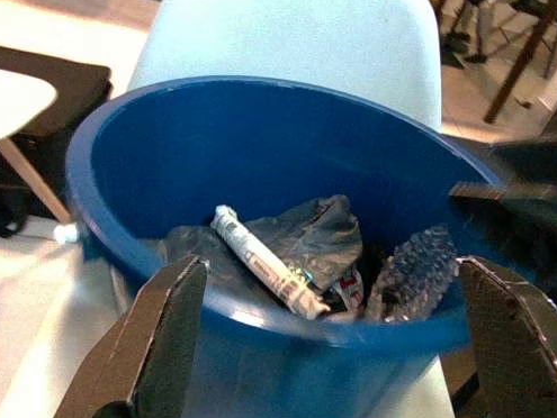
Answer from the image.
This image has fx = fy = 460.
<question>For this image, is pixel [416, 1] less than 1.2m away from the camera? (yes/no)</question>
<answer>Yes.</answer>
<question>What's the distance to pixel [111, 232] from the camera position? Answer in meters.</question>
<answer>Its depth is about 0.191m.</answer>
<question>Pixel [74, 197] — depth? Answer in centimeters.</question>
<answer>Roughly 20.9cm.</answer>
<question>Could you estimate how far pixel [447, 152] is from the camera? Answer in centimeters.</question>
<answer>Its depth is about 39.7cm.</answer>
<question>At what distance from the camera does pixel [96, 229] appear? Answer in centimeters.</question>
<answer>It's about 19.0cm away.</answer>
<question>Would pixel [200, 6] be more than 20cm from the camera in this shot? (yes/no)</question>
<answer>Yes.</answer>
